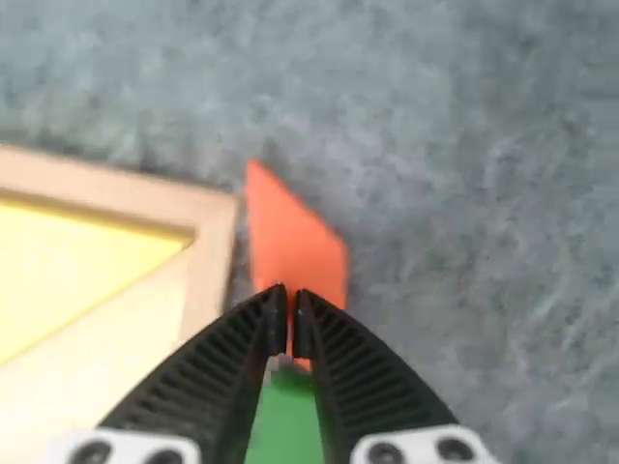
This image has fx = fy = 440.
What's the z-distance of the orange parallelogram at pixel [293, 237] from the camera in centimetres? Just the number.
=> 12.2
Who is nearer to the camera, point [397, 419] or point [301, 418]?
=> point [397, 419]
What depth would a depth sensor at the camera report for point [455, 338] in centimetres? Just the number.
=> 13.8
